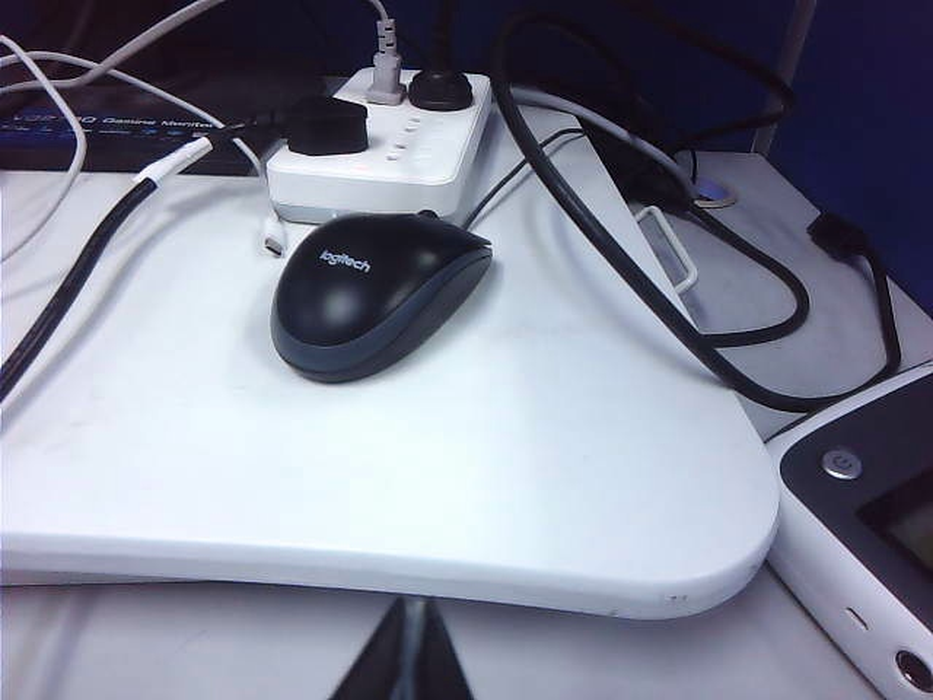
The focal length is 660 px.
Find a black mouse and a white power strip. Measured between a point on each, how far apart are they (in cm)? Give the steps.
Black mouse: pixel (371, 283), depth ≈ 22.8 cm
White power strip: pixel (413, 168), depth ≈ 31.2 cm
Gap in the image plane ≈ 6.3 cm
Depth gap = 31.2 - 22.8 = 8.4 cm
Total distance = sqrt(gap in the image plane^2 + depth gap^2) = sqrt(6.3^2 + 8.4^2) = 10.5 cm
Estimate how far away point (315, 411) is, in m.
0.222
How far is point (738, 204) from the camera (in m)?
0.491
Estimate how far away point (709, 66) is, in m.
0.531
